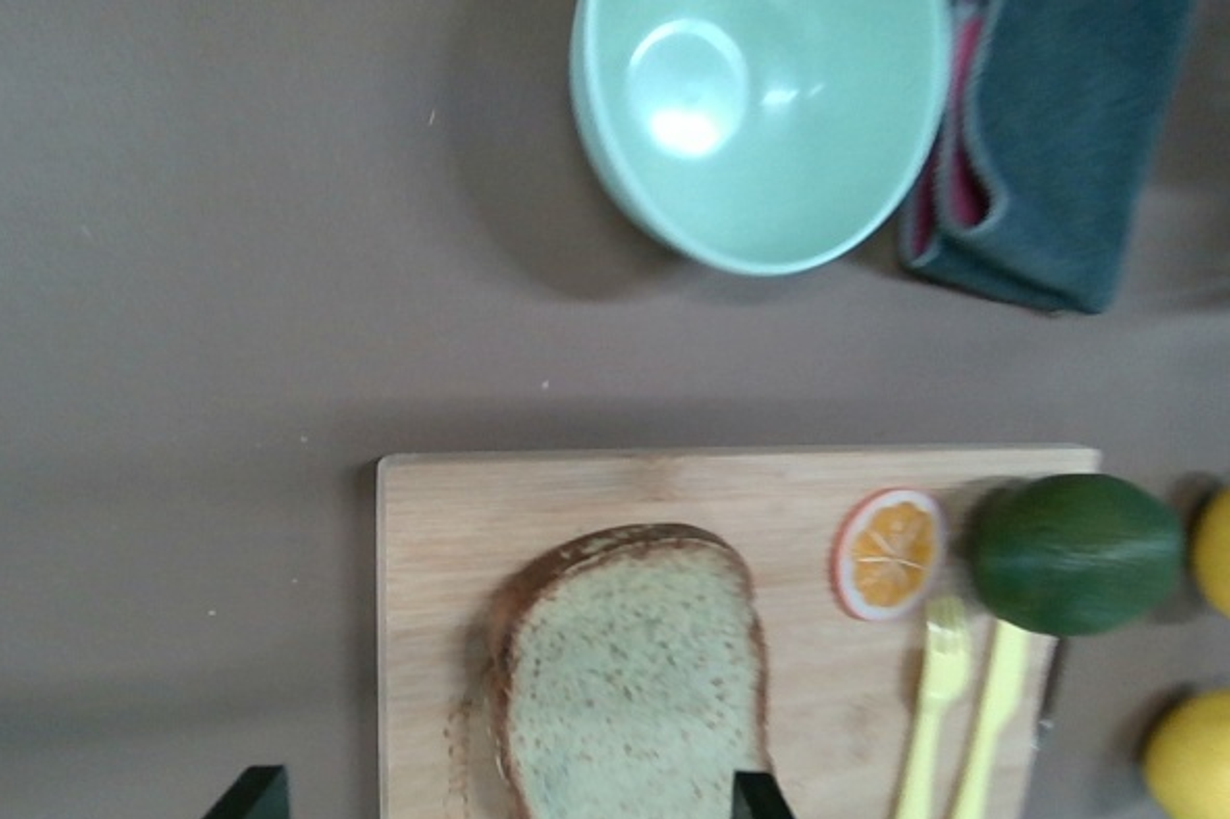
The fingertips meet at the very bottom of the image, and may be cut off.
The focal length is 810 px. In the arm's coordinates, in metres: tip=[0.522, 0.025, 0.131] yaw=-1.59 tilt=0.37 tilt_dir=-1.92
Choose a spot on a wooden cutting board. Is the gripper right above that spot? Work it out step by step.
Wooden cutting board: at (443, 622)
Going straight down, the gripper lands at: (413, 601)
Gap right in the image: about 0.010 m
Gap up in the image: about -0.010 m
Image right, in the arm's axes = (cos(yaw), sin(yaw)) = (cos(-1.59), sin(-1.59)) = (-0.019, -1.000)
Image up, in the arm's axes = (-sin(yaw), cos(yaw)) = (1.000, -0.019)
Move = gap right * image right + gap up * image up = 0.010 * (-0.019, -1.000) + (-0.010) * (1.000, -0.019) = (-0.010, -0.010) m
Goal = tip + move = (0.522, 0.025) + (-0.010, -0.010) = (0.512, 0.015) m
Length of the move = sqrt((-0.010)^2 + (-0.010)^2) = 0.014 m
Lined up (within 0.02 m)? 0.014 < 0.02, so yes
